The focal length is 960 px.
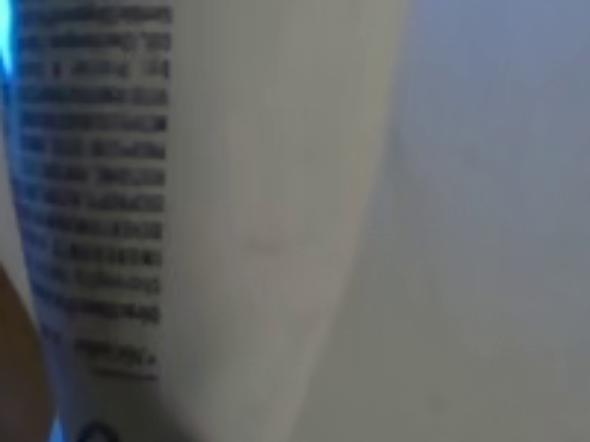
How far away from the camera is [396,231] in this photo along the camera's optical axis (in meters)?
0.269

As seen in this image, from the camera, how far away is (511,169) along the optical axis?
25.2 centimetres

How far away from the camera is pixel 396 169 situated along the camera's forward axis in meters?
0.256

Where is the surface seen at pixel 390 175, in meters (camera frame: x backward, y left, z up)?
(-0.256, -0.024, 0.012)

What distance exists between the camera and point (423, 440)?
1.048 feet

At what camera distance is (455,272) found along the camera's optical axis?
0.275 m

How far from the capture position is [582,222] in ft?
0.851

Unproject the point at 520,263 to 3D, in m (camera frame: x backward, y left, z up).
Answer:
(-0.270, -0.059, -0.011)

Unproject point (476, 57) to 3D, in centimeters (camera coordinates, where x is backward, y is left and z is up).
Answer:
(-23.4, -4.2, 3.9)

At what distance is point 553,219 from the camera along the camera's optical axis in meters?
0.260

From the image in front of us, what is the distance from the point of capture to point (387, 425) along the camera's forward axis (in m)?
0.318

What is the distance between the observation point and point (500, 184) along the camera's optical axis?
0.255 metres
